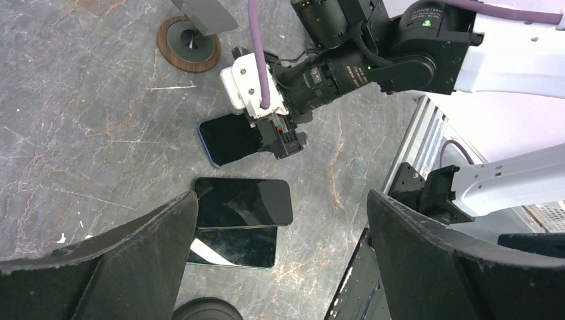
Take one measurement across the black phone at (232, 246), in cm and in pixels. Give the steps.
Real size ≈ 4.8 cm
Opposite edges: (232, 229), (232, 266)
Size in the image = 266 − 229 = 37 px
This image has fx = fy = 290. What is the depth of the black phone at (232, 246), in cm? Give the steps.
Distance = focal length × real size / size in the image = 290 × 4.8 / 37 = 37.6 cm
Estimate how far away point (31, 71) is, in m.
0.339
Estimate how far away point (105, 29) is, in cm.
38.9
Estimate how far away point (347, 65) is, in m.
0.298
